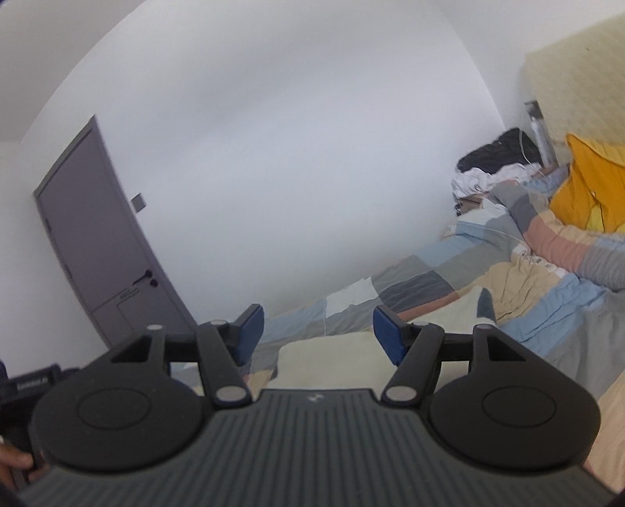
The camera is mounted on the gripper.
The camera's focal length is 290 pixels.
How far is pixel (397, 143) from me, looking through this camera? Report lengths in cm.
Around 136.1 centimetres.
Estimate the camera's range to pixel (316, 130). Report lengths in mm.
Around 1351 millimetres.
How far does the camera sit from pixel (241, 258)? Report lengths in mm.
Around 1502 millimetres.
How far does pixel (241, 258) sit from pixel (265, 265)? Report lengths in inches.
Around 5.3 inches.
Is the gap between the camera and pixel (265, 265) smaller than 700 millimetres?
No.
